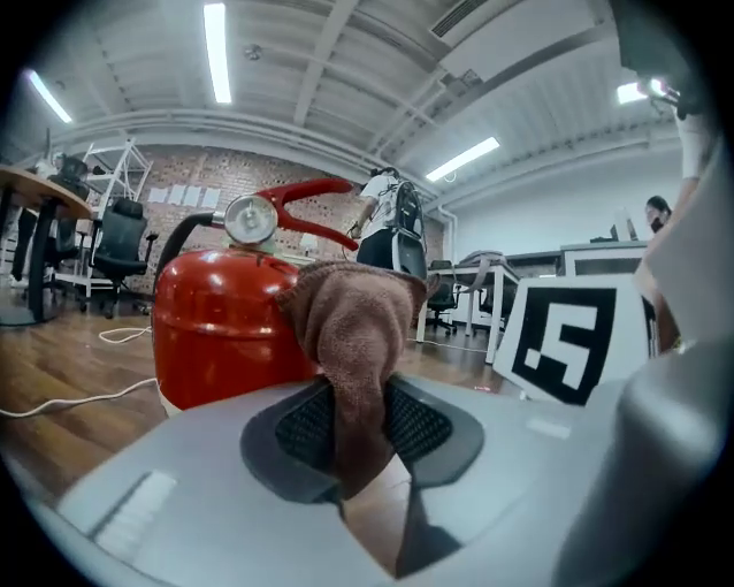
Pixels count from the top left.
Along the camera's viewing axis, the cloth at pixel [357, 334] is 86 mm out.
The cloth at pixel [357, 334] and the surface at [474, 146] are 2585 mm apart.
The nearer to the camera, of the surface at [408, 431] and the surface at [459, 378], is the surface at [408, 431].
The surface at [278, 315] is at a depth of 96 mm.
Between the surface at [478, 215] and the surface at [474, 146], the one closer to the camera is the surface at [474, 146].
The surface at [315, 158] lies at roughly 2155 mm from the camera.
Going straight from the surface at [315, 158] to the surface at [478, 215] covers 3013 mm.
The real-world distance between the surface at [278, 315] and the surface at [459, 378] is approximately 1004 mm.
